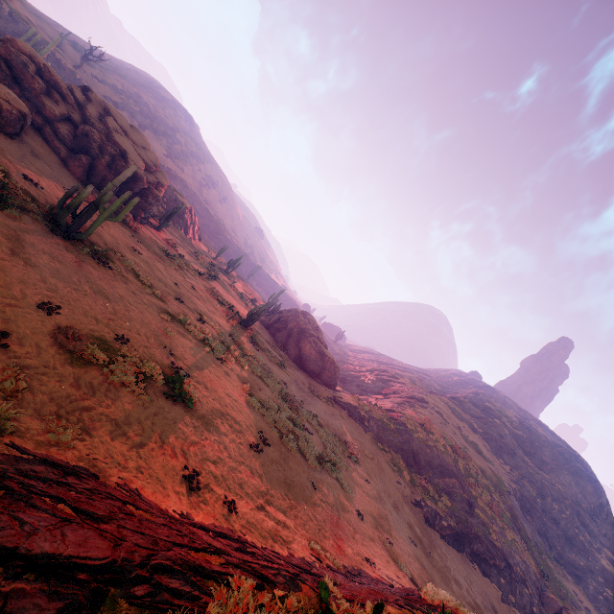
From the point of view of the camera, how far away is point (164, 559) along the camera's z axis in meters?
3.06

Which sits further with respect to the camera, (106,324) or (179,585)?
(106,324)

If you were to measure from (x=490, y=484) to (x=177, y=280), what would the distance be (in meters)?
39.0

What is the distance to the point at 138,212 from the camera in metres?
24.0

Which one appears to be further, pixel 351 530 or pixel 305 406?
pixel 305 406

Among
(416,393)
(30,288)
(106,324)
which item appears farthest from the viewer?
(416,393)

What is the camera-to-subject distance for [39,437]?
16.9 ft

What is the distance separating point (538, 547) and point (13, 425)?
173 feet

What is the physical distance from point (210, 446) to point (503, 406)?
250 ft

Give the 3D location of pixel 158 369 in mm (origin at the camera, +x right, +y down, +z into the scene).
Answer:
(-4836, 2050, 10016)

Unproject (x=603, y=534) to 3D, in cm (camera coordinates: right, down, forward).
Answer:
(4606, 3535, 4762)

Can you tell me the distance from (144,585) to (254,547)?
4.77m

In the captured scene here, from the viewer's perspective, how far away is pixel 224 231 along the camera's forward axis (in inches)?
2771

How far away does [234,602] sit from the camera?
8.87 feet

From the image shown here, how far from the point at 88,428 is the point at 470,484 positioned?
36.1 metres

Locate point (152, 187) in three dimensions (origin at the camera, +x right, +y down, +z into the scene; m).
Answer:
(-12.43, -9.58, 24.62)

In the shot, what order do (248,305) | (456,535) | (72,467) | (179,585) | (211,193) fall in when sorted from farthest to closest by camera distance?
(211,193), (248,305), (456,535), (72,467), (179,585)

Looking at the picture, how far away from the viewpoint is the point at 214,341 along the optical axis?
16.8 m

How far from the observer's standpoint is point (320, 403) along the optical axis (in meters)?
27.3

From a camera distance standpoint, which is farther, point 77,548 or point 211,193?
point 211,193

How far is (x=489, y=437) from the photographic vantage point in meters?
50.4

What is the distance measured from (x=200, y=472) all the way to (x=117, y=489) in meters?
3.16

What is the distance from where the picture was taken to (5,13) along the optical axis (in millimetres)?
41188
